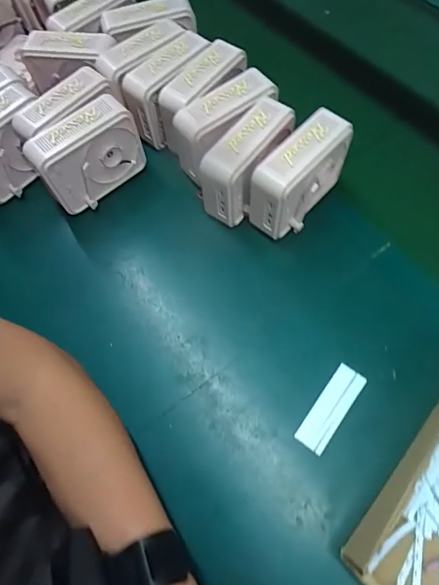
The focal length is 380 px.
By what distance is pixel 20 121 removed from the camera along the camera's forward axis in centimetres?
44.5

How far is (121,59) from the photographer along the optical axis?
1.570ft

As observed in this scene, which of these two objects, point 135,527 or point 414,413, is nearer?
point 135,527

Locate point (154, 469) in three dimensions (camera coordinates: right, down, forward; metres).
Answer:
(-0.062, 0.169, 0.368)

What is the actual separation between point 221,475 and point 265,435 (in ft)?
0.18

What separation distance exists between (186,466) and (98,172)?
35.1 cm

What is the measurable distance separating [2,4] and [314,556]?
2.741 feet

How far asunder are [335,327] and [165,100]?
0.32m

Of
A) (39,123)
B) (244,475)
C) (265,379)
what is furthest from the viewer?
(39,123)

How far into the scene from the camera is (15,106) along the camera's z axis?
448 mm

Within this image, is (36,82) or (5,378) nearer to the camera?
(5,378)

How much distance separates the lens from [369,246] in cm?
45.1

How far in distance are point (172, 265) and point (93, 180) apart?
14.5 cm

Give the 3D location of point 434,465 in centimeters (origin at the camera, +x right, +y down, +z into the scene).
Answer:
(19.3, 15.5, 34.4)

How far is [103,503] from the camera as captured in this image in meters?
0.29

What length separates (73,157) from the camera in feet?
1.43

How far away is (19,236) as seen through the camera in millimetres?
492

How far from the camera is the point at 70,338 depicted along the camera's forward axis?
0.43m

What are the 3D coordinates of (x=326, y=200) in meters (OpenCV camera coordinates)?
(0.136, -0.116, 0.489)

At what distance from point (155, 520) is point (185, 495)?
0.07 metres

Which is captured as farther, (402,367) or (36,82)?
(36,82)

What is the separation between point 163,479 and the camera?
363 millimetres

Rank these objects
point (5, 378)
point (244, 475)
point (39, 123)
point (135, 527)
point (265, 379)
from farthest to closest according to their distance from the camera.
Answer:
point (39, 123)
point (265, 379)
point (244, 475)
point (5, 378)
point (135, 527)
